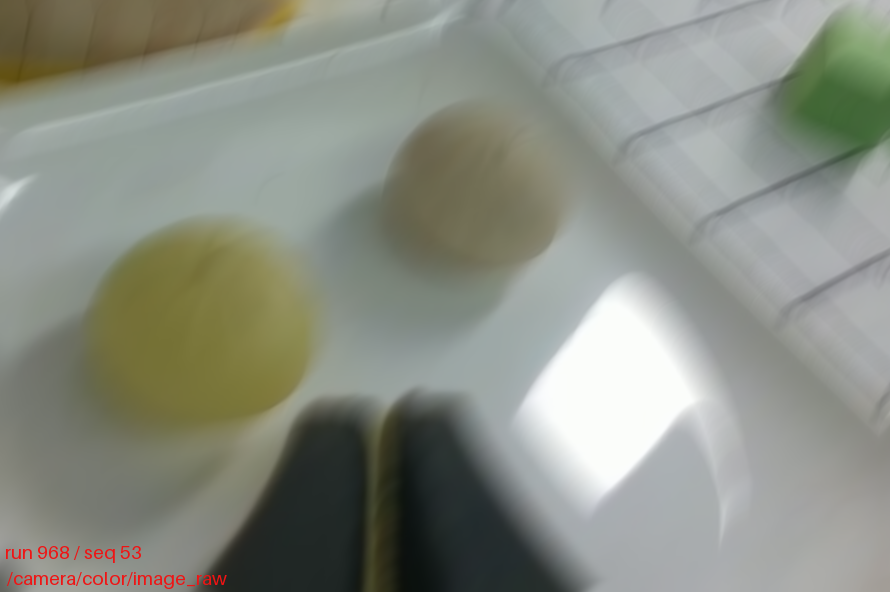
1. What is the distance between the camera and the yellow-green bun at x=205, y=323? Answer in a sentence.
The camera is 0.303 metres from the yellow-green bun at x=205, y=323.
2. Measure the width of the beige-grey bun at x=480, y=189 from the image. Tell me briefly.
Something like 0.051 metres.
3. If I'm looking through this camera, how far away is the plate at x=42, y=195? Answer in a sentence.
It's roughly 0.362 metres from the lens.
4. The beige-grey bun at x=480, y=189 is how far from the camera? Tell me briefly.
0.369 metres from the camera.
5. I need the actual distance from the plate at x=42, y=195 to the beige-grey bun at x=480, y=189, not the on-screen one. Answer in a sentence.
They're about 0.121 metres apart.
